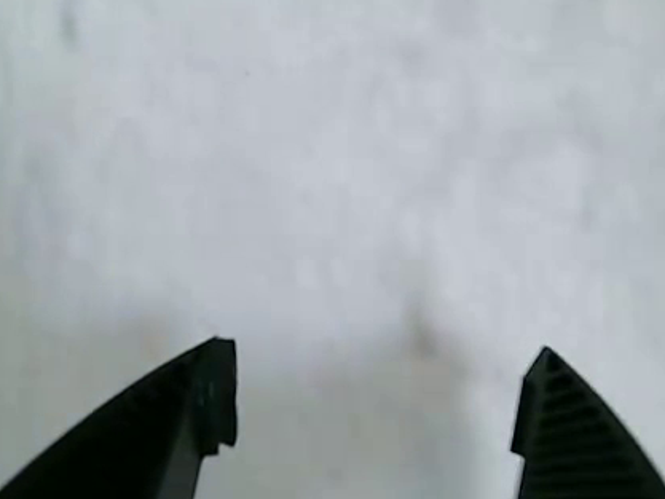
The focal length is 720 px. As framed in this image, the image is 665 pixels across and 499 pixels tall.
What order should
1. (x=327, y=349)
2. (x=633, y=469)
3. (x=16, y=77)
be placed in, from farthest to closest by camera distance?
(x=16, y=77), (x=327, y=349), (x=633, y=469)

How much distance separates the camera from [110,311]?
0.508 feet

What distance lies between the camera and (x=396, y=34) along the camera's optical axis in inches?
6.34

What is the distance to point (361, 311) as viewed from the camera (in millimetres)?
148

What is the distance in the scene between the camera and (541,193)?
0.490 ft

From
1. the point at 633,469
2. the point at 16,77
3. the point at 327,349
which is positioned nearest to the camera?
the point at 633,469

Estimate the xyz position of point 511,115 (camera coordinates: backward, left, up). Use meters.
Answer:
(-0.154, -0.037, 0.028)

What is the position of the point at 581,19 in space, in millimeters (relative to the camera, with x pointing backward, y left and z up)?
(-157, -52, 48)

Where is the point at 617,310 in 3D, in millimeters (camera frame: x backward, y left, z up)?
(-143, -54, -12)

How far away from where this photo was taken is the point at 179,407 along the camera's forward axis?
111 millimetres

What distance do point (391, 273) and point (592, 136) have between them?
0.049 meters

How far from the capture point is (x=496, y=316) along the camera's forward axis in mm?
145

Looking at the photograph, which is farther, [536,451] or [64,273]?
[64,273]

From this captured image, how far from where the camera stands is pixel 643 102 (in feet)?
0.496

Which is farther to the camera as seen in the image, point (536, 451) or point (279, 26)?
point (279, 26)

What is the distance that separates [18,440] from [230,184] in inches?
2.85

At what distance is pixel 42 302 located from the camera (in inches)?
6.20

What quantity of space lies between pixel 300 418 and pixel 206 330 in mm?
27

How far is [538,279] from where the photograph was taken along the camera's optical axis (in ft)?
0.478

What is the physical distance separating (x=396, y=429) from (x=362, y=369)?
0.013 meters

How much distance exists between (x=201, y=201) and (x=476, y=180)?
5.9 cm

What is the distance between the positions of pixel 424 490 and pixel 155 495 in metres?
0.064
